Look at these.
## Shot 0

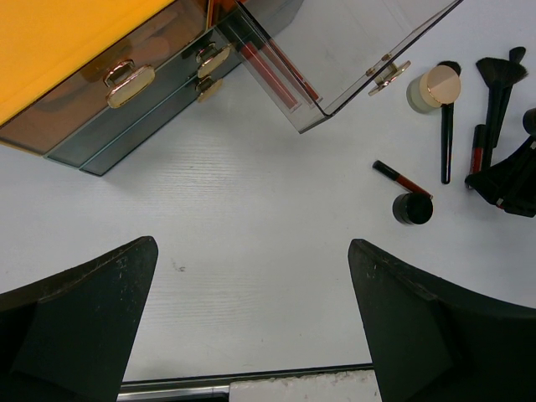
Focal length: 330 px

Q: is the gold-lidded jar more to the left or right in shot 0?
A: right
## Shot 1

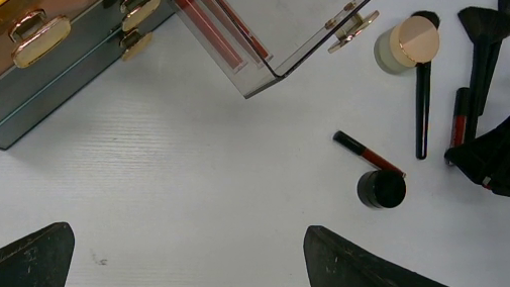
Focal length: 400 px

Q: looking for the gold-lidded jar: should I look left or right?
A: right
